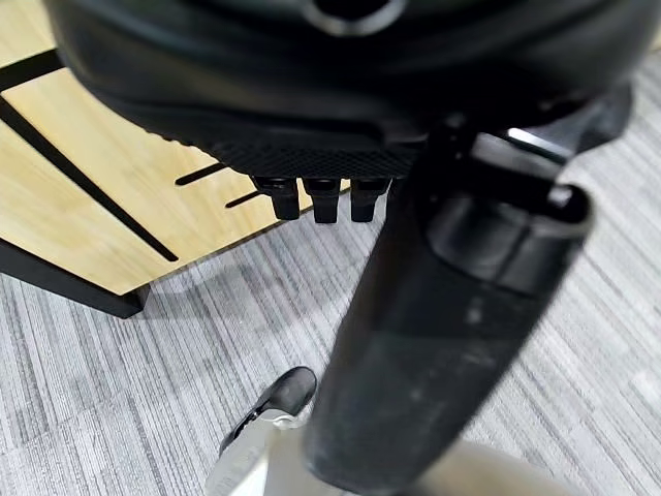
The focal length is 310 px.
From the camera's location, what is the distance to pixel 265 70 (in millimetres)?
44

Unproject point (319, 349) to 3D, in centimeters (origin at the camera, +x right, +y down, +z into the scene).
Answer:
(-5.3, 17.8, 62.5)

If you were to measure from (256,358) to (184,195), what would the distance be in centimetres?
33.9

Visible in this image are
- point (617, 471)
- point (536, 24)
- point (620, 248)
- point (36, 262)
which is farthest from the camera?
point (620, 248)

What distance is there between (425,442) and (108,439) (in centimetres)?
72.4

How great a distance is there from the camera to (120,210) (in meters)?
0.41

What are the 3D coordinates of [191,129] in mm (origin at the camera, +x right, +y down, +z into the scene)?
(-29, -25, 59)

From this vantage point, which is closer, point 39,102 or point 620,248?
point 39,102

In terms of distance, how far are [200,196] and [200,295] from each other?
276 mm

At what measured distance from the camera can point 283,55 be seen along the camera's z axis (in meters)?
0.04

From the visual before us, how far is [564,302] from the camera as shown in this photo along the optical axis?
2.255 ft

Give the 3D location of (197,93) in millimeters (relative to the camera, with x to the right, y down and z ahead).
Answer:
(-23, -26, 49)

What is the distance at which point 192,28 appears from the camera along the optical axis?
0.04 metres

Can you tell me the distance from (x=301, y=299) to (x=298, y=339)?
0.08 meters

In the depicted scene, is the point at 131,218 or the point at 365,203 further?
the point at 131,218

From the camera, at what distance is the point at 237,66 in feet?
0.14

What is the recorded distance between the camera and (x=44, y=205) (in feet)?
1.13

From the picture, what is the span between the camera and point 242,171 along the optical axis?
0.285 ft

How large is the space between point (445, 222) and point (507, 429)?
69.1 cm

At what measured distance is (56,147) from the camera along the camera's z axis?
302 millimetres

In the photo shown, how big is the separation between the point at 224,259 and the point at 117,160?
0.36 metres

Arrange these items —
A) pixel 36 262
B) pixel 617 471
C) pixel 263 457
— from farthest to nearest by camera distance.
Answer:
pixel 617 471
pixel 36 262
pixel 263 457

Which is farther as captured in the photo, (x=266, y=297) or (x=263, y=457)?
(x=266, y=297)
